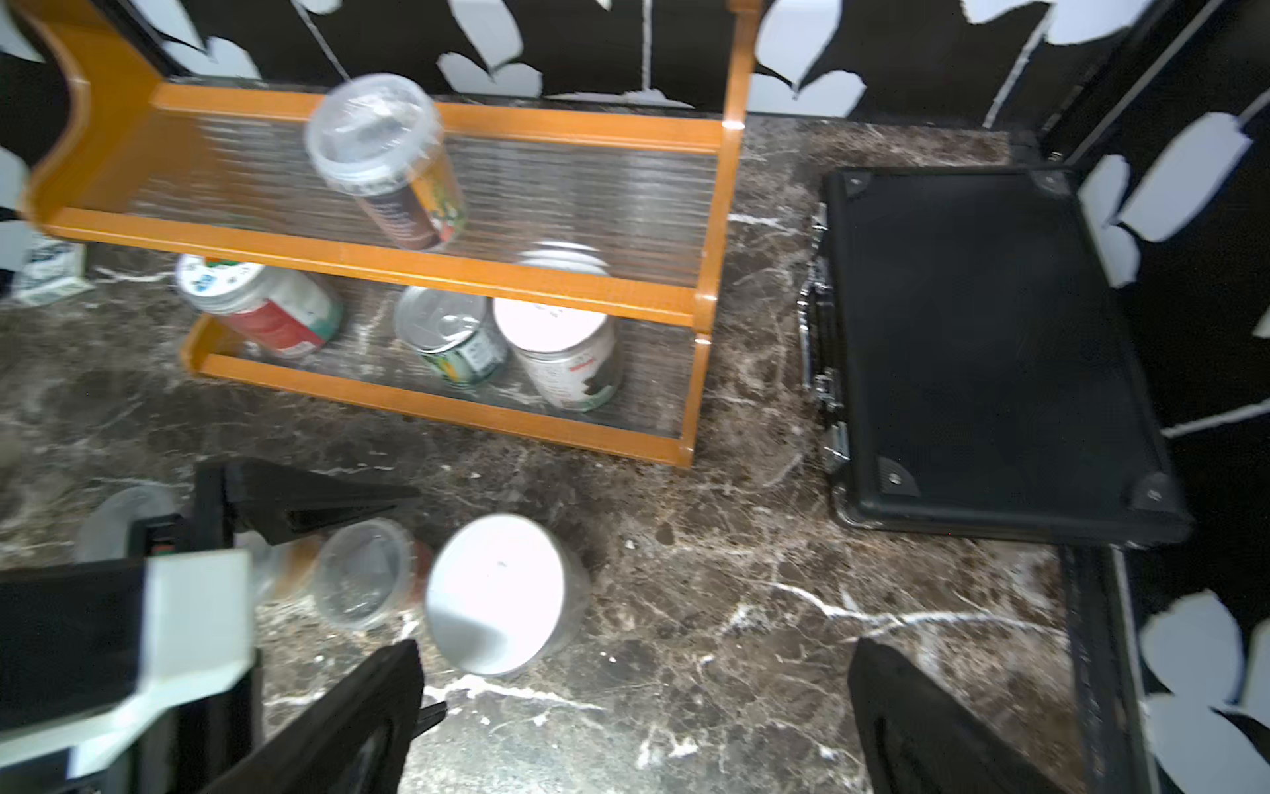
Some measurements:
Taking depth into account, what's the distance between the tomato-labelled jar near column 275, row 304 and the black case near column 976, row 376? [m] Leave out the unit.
0.562
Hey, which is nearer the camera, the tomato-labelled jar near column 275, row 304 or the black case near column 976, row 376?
black case
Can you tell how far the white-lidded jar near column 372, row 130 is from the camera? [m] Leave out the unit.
0.243
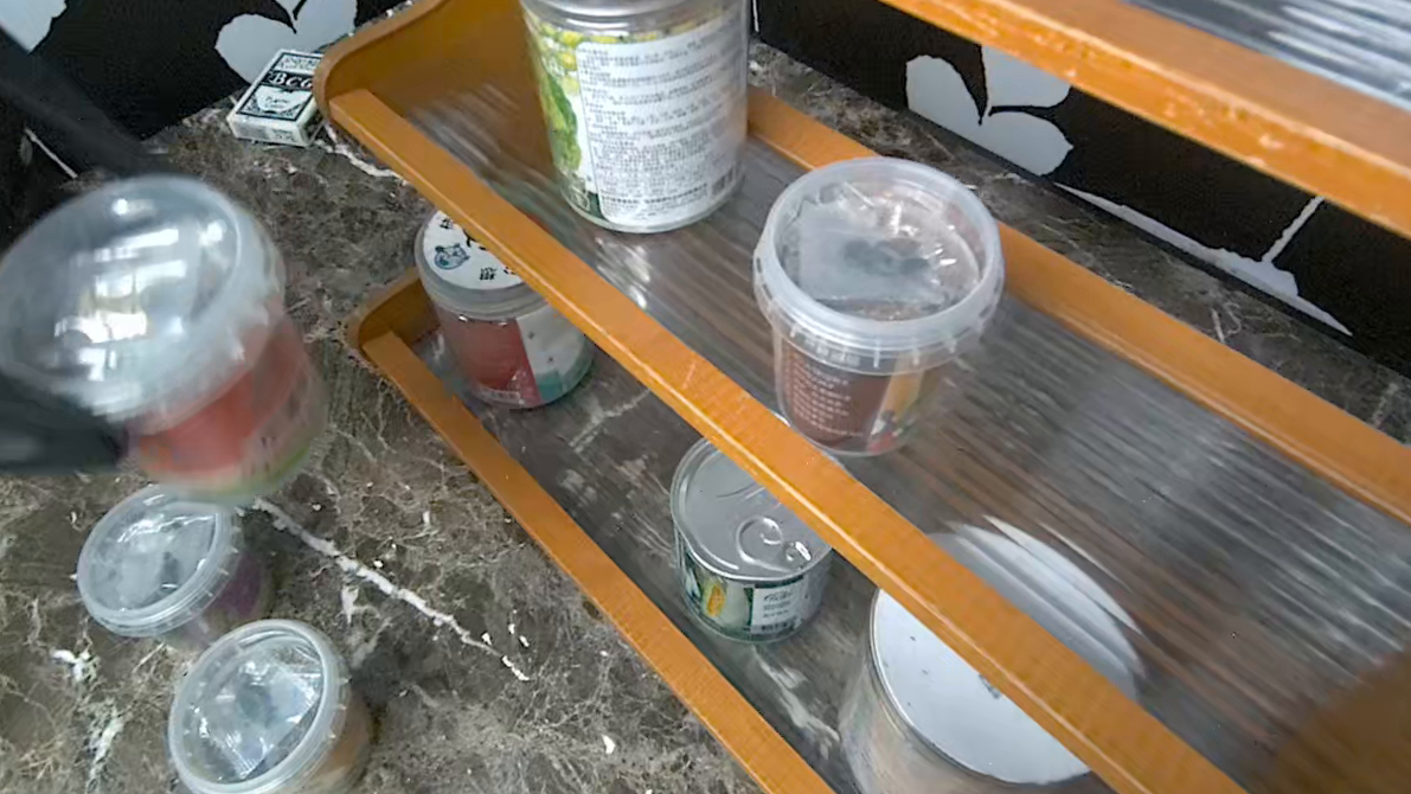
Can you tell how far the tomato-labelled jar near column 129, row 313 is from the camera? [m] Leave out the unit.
0.200
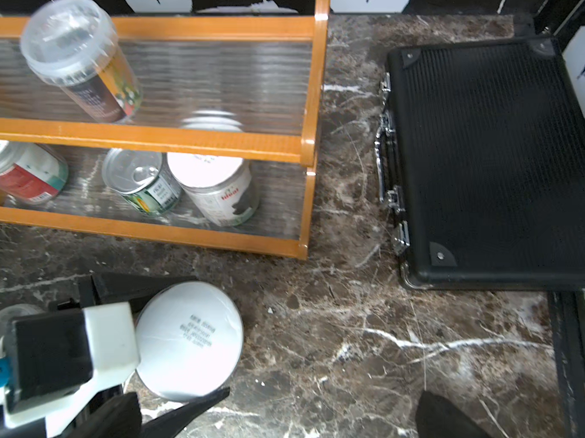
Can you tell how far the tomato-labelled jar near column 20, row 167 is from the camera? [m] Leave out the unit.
0.361
